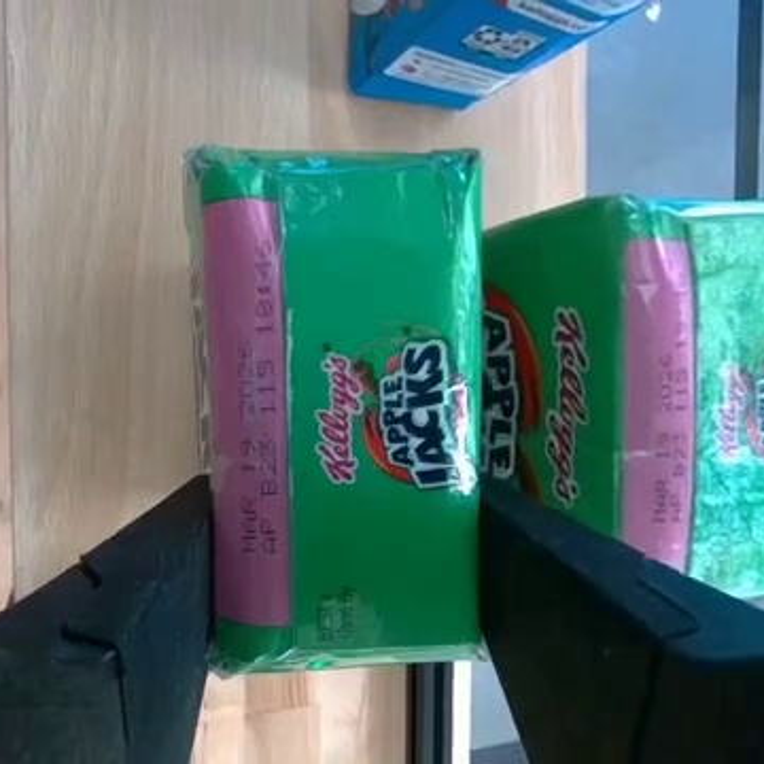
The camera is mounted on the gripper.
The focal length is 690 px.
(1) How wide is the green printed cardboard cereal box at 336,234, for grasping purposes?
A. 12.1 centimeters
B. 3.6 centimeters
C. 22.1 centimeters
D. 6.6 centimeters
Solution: B
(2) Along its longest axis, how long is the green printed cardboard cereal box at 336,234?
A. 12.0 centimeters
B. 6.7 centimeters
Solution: B
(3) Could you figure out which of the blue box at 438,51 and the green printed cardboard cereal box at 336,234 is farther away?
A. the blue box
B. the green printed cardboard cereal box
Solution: A
